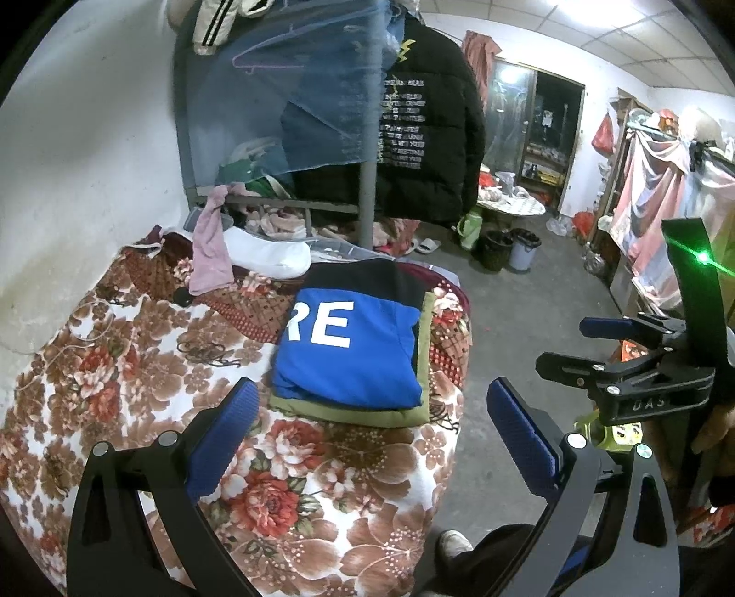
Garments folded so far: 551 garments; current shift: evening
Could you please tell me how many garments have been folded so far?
So far, 551 garments have been folded.
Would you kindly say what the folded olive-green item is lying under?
The folded olive-green item is under the folded blue and black garment.
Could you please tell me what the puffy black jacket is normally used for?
Keeping warm in cold weather
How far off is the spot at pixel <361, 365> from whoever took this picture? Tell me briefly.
The camera is 0.483 m from the spot at pixel <361, 365>.
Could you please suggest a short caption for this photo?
Folded clothes in a cluttered bedroom
